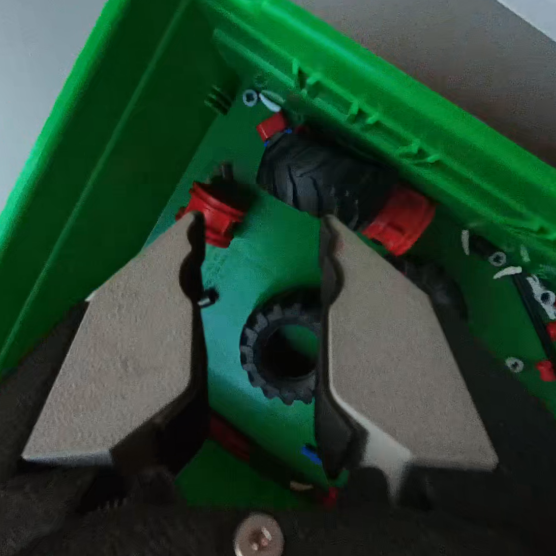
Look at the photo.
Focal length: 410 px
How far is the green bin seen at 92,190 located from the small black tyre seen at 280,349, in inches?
5.0 inches
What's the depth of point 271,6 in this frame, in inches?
4.0 inches
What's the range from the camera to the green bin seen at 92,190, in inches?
5.8 inches
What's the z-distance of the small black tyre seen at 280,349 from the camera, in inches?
9.0 inches
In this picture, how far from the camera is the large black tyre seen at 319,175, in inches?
6.3 inches
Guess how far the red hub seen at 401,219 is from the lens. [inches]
7.2 inches
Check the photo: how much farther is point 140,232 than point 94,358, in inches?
5.3 inches
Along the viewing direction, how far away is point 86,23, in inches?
7.9 inches
